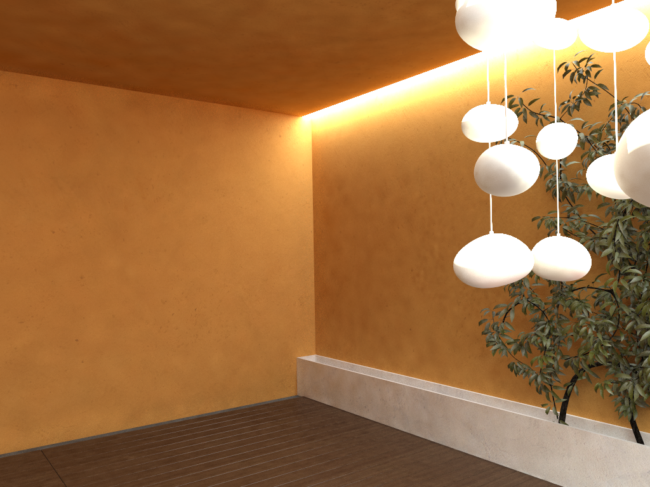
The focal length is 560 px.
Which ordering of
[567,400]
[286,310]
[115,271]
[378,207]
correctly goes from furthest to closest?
[286,310]
[378,207]
[115,271]
[567,400]

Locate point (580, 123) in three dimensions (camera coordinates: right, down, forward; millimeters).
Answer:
(1688, -791, 3719)

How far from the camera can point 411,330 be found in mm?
4985

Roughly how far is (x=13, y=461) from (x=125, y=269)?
1688mm

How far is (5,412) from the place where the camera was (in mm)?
4391

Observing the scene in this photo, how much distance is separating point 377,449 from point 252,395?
181cm

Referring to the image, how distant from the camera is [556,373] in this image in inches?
152

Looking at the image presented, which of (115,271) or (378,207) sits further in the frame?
(378,207)

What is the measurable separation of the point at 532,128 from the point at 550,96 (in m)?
0.25

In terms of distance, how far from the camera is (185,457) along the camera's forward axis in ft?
13.8

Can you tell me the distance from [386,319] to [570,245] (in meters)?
4.33

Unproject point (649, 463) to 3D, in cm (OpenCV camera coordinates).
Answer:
(181, 124, 315)

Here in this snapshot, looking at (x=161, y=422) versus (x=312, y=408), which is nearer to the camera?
(x=161, y=422)

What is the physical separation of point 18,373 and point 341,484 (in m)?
2.71

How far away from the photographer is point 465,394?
14.7ft

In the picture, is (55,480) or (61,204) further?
(61,204)

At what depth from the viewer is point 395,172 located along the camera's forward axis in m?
5.13

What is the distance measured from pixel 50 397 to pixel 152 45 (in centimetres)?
291

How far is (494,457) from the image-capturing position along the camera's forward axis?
13.1ft

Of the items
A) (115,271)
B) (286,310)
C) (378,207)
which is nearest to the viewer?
(115,271)

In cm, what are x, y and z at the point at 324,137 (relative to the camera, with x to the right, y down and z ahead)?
(-1, -113, 601)

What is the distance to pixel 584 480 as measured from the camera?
3456mm

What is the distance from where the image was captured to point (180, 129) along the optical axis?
530 centimetres
